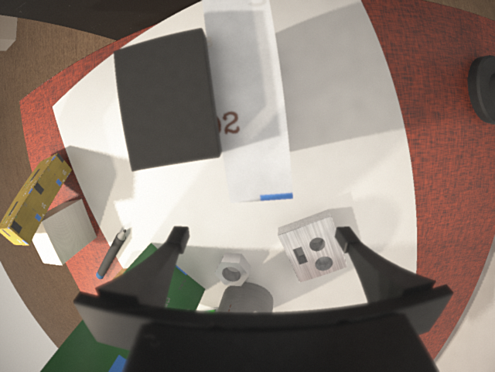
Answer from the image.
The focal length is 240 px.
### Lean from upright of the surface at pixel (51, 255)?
90°

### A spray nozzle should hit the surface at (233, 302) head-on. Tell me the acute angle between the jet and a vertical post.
90°

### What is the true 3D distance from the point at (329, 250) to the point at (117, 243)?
290 millimeters

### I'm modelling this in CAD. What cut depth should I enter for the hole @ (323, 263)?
13 millimeters

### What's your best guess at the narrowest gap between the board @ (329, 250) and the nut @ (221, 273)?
55 millimeters

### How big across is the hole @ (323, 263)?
22 millimeters

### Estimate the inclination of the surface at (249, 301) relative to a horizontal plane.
90°

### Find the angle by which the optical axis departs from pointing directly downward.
20°

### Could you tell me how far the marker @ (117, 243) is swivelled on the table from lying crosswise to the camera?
49°

